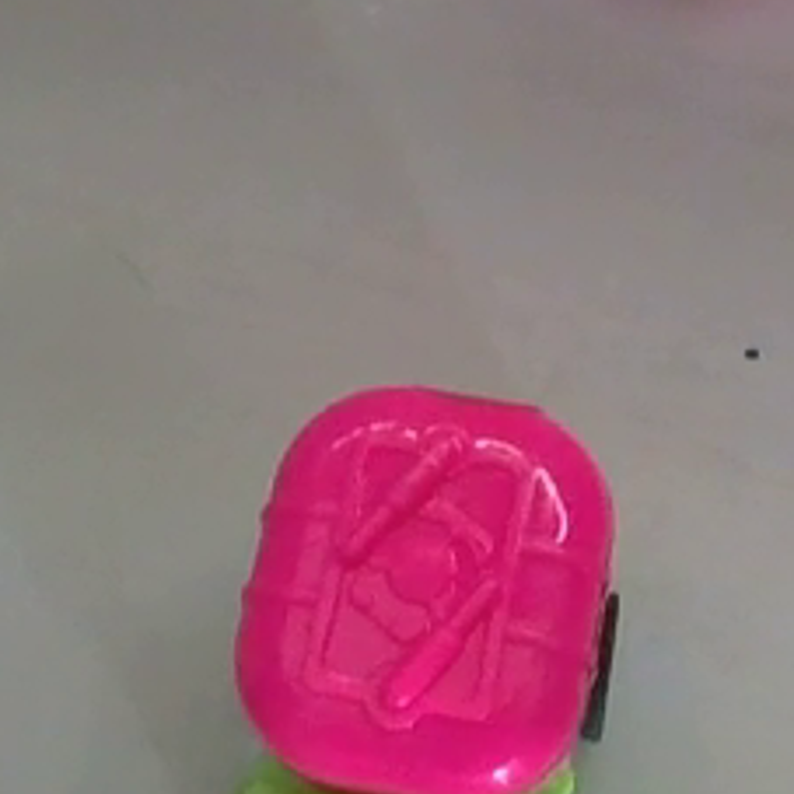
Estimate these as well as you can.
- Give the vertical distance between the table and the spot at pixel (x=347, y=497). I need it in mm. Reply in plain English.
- Its height is 33 millimeters.
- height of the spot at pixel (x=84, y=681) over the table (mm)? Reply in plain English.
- Its height is 0 millimeters.
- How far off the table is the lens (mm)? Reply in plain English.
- It's 126 millimeters up.
